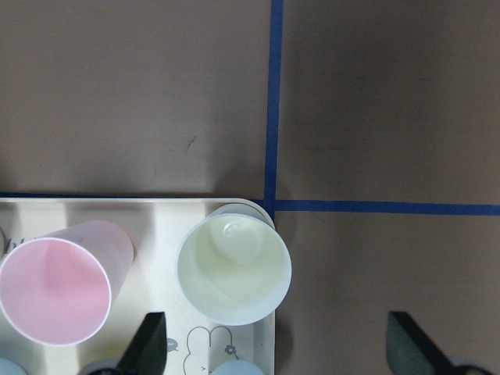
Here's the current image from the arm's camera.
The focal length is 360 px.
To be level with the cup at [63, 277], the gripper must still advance 13.4 centimeters.
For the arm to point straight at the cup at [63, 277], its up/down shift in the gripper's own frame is 3.1 centimeters down.
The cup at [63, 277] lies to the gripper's left.
